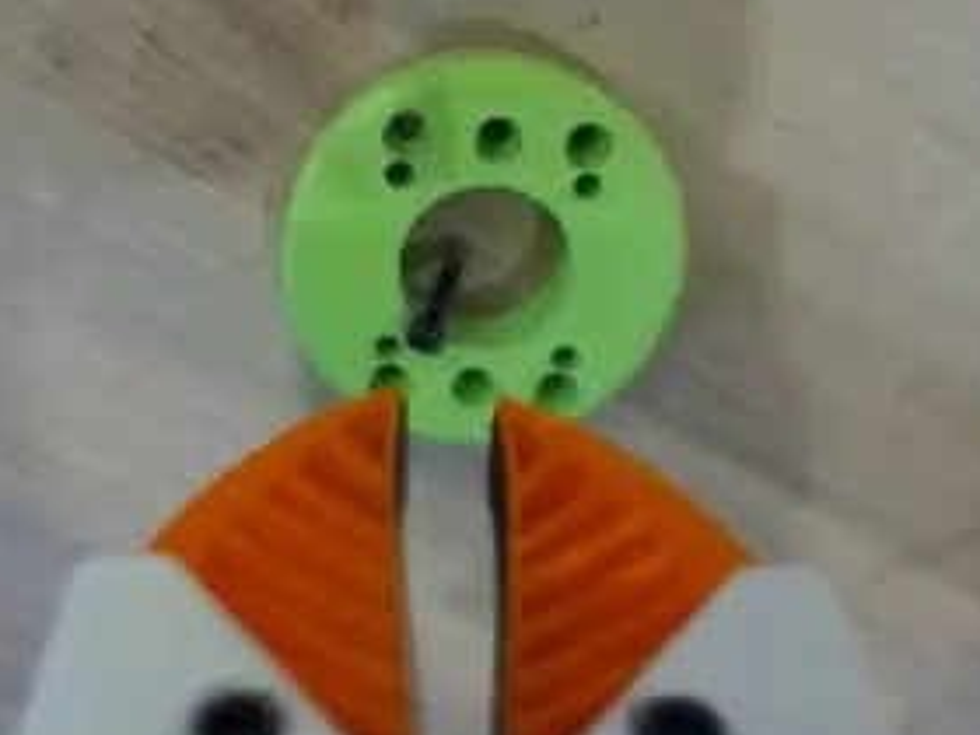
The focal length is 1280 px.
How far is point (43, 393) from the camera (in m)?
0.309
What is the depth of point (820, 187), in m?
0.291
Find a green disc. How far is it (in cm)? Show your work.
Pixel: (484, 120)
Opposite edges: (285, 246), (684, 246)
Size in pixels = 684 - 285 = 399 px
Actual size ≈ 8.6 cm
Depth = focal length * actual size / size in pixels = 1280 * 8.6 / 399 = 27.6 cm
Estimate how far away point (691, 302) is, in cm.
30.3
